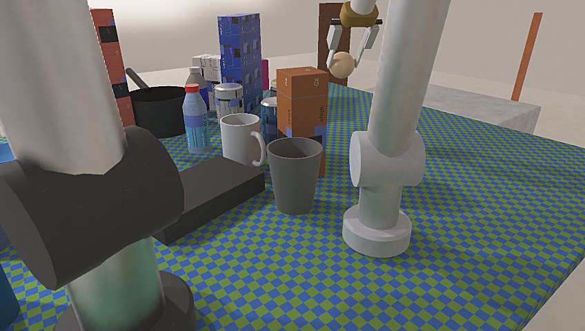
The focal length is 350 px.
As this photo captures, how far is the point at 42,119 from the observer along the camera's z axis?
0.24 metres

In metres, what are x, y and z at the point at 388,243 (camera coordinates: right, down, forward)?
(0.128, 0.104, 0.472)

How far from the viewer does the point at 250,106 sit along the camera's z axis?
108.7cm

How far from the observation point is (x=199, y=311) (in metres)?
0.41

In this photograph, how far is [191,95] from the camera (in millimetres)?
761

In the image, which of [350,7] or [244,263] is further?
[350,7]

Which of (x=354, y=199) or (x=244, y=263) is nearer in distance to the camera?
(x=244, y=263)

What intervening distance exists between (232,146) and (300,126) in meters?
0.14

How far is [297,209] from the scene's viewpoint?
1.890ft

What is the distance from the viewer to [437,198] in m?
0.63

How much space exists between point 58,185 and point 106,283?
0.10 metres

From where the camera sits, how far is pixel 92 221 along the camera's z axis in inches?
10.08

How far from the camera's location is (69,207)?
245 millimetres

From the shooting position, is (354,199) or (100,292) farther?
(354,199)

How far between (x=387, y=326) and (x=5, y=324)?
1.358 feet

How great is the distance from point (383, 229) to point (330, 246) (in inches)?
3.08

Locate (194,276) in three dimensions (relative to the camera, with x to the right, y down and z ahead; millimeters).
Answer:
(-127, 143, 456)
